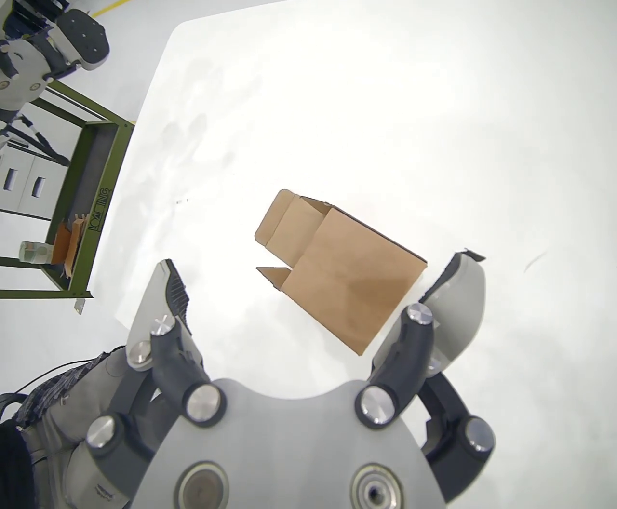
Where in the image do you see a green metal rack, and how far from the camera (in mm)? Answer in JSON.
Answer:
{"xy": [86, 192], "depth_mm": 862}

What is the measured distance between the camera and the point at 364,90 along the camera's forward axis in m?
0.272

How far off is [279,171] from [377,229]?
15.0 centimetres

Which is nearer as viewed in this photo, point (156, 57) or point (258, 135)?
point (258, 135)

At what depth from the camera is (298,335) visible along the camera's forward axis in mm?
273

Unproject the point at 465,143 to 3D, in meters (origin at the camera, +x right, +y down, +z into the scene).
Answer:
(0.172, -0.102, 0.221)

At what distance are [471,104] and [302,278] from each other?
0.251 meters

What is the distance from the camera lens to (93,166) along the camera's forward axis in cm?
87.5

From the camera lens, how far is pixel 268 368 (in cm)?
28.4

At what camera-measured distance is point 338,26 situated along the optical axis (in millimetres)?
297

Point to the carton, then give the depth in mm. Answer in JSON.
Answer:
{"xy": [343, 275], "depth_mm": 179}

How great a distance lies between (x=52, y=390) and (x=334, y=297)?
2.686 ft

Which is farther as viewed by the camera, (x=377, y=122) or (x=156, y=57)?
(x=156, y=57)

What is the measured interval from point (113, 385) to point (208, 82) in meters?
0.730

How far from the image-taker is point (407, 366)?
2.56 inches

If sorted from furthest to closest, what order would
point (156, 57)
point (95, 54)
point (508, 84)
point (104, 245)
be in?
1. point (156, 57)
2. point (104, 245)
3. point (95, 54)
4. point (508, 84)

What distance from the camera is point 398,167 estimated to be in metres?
0.246

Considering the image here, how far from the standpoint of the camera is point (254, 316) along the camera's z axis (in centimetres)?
29.9

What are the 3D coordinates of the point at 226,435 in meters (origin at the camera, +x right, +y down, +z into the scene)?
(-0.017, 0.046, 0.053)
